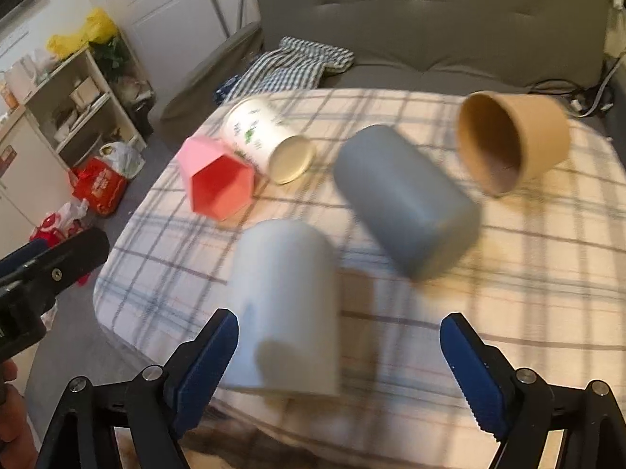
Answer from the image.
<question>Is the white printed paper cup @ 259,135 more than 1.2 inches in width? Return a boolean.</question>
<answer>True</answer>
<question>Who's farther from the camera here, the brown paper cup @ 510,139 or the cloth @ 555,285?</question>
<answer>The brown paper cup</answer>
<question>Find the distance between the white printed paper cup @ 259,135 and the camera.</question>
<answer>9.8 inches</answer>
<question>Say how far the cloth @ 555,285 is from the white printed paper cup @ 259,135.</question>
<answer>11.0 inches</answer>
